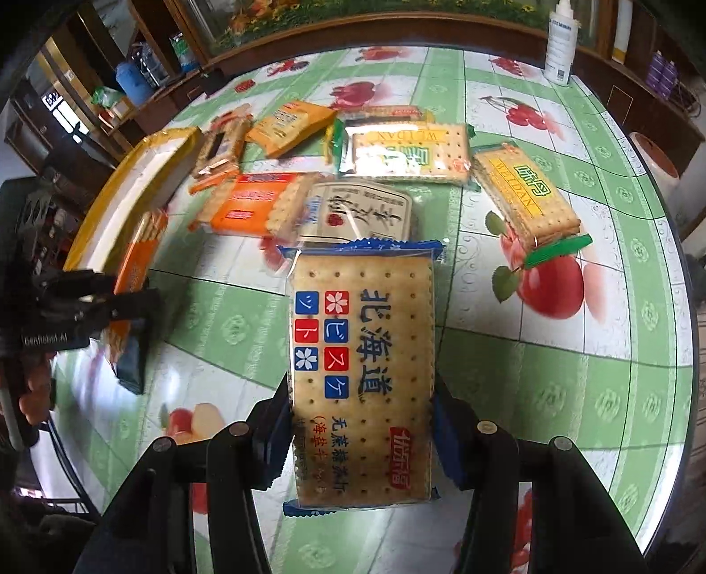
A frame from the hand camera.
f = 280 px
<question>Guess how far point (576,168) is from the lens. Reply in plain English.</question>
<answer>The camera is 0.173 m from point (576,168).</answer>
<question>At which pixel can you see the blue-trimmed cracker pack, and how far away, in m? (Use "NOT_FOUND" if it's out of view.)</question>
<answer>(361,376), 0.091 m</answer>
